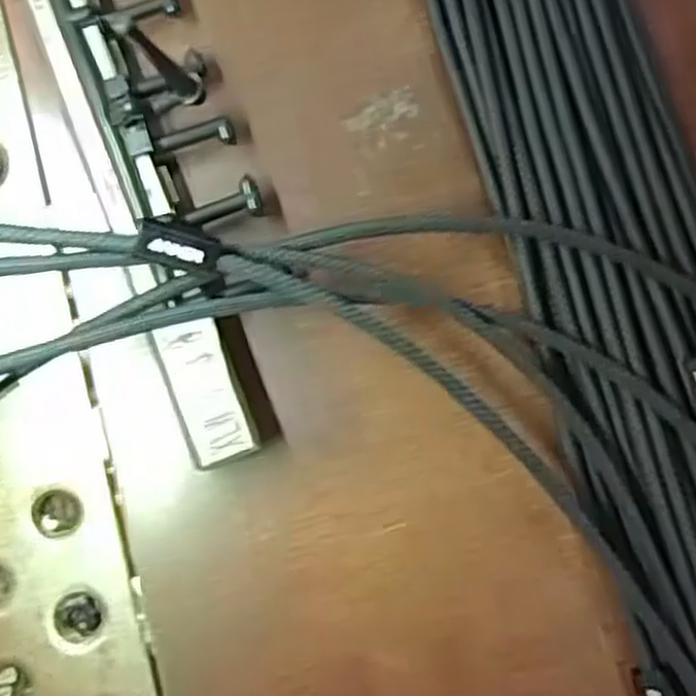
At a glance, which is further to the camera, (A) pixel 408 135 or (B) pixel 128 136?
(A) pixel 408 135

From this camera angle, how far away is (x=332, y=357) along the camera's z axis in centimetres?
22.1

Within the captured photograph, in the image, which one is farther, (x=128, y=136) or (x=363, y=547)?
(x=363, y=547)

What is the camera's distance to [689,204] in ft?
0.75

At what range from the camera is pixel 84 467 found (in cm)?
21.4

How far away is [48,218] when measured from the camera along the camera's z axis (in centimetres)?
21.5

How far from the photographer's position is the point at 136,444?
214 mm

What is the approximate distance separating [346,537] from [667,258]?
10.9 cm

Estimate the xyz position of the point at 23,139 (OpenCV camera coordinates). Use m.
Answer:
(-0.090, -0.058, 0.213)

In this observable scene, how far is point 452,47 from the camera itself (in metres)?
0.23

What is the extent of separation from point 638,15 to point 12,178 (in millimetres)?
185

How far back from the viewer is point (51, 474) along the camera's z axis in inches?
8.35

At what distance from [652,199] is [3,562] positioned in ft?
0.64

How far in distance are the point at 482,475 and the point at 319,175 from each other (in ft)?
0.30

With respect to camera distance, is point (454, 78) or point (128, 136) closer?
point (128, 136)

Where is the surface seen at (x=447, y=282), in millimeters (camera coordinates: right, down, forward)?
(26, -19, 228)

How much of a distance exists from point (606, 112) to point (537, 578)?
0.416 ft

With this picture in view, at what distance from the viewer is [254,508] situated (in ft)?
0.71

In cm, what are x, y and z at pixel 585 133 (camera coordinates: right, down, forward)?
(6.5, -6.1, 23.0)

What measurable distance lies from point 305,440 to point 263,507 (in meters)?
0.02

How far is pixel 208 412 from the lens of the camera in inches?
7.82
